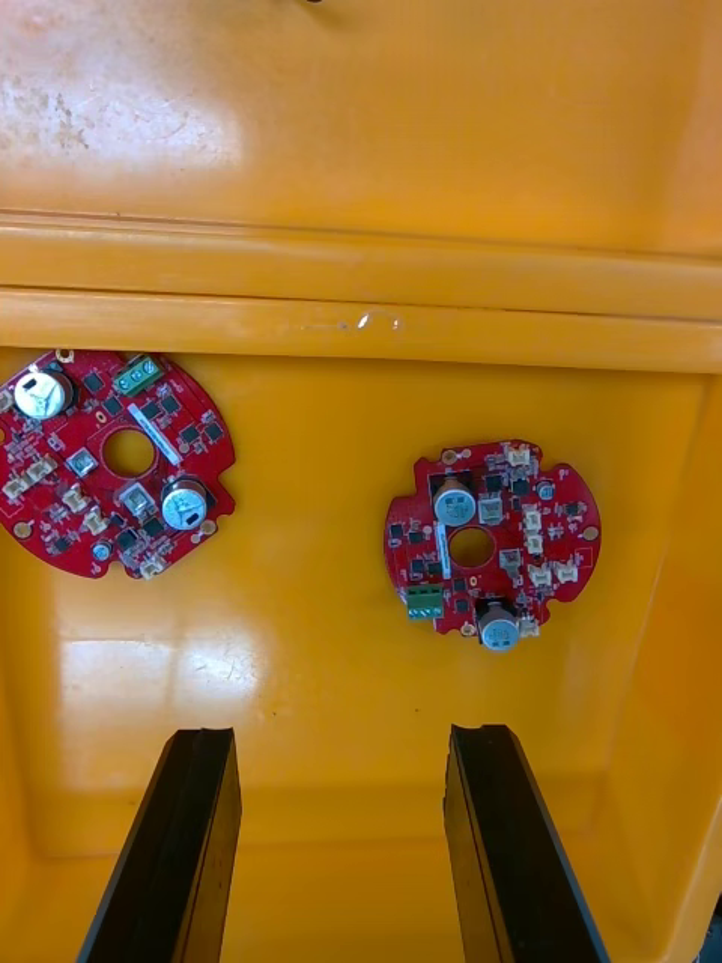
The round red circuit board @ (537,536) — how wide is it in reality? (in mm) 90 millimeters
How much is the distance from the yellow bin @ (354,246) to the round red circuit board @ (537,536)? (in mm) 146 millimeters
